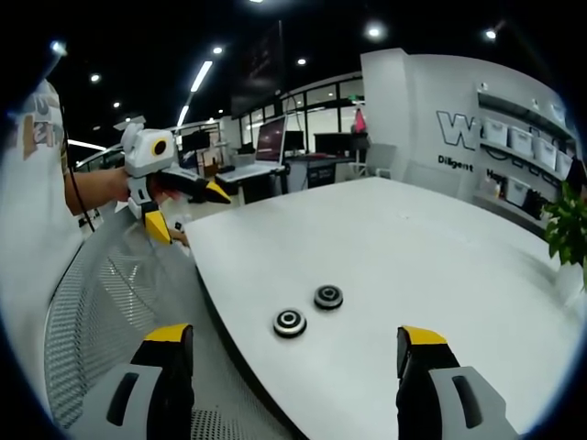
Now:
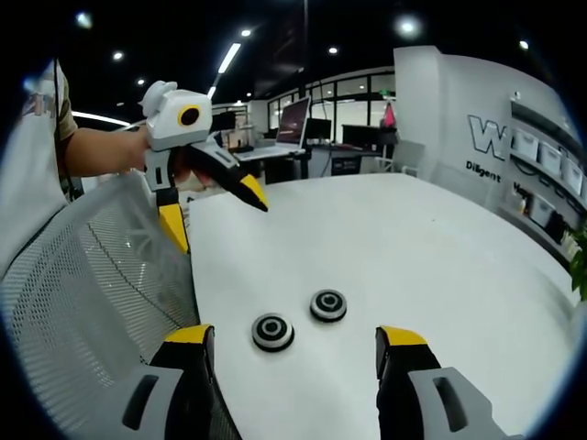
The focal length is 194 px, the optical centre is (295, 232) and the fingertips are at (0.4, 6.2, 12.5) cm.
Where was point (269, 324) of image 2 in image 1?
[286, 316]
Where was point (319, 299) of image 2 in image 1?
[321, 292]
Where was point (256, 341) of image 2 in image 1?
[277, 330]
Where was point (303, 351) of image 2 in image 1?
[315, 335]
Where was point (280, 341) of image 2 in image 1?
[296, 328]
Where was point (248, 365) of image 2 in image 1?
[273, 350]
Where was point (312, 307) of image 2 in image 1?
[316, 299]
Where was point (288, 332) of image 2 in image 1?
[302, 321]
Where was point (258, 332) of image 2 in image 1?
[278, 323]
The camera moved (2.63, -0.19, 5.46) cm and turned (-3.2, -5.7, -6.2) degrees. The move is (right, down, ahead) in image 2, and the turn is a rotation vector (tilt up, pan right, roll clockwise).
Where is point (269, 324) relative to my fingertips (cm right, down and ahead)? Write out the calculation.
In image 1: (286, 316)
Lens distortion: small
Corrected for the turn = (286, 316) rotated by (3.2, 5.7, 6.2) degrees = (297, 303)
Disparity in x = 297 - 269 = 28 px
Pixels from centre = 297 - 295 = 2 px
Depth = (focal length · move right - pixels from centre · move ahead) / disparity = (194 · 2.63 - 2 · 5.46) / 28 = (510.22 - 10.92) / 28 = 499.3 / 28 = 17.8 cm
Right of the camera ≈ -2.7 cm
Down from the camera ≈ 9.2 cm
From the fingertips = (right, down, depth) - fingertips = (-2.7, 9.2, 17.8) - (0.4, 6.2, 12.5) = (-3.1, 3.0, 5.3) cm
Would the fingertips close on that exact spot? no
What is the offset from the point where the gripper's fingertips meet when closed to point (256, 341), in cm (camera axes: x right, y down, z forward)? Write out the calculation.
In image 1: (277, 330)
Lens distortion: large, but it mostly cancels out here
Corrected for the turn = (277, 330) rotated by (3.2, 5.7, 6.2) degrees = (287, 315)
Disparity in x = 287 - 256 = 31 px
Pixels from centre = 287 - 295 = -8 px
Depth = (focal length · move right - pixels from centre · move ahead) / disparity = (194 · 2.63 - (-8) · 5.46) / 31 = (510.22 - (-43.68)) / 31 = 553.9 / 31 = 17.9 cm
Right of the camera ≈ -4.2 cm
Down from the camera ≈ 11.5 cm
From the fingertips = (right, down, depth) - fingertips = (-4.2, 11.5, 17.9) - (0.4, 6.2, 12.5) = (-4.6, 5.3, 5.4) cm
Would the fingertips close on that exact spot? no
